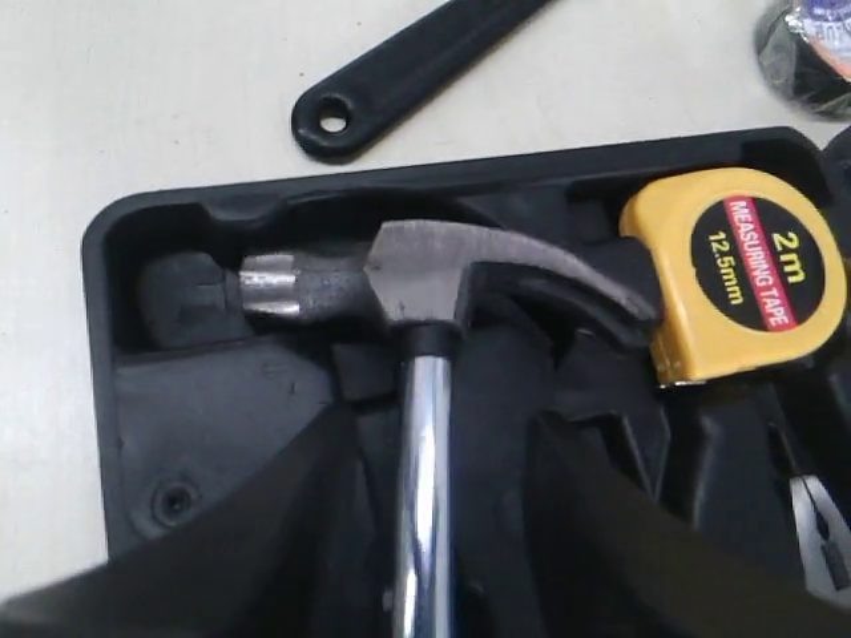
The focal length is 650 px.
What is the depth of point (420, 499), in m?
0.129
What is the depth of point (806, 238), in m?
0.190
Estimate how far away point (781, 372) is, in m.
0.182
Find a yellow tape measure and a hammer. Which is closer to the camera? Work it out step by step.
Yellow tape measure: at (746, 251), depth ≈ 18.4 cm
Hammer: at (415, 279), depth ≈ 14.8 cm
Compare the depths: 14.8 < 18.4
Closer to the camera: hammer
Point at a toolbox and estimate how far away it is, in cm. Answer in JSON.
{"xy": [205, 391], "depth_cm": 14.8}
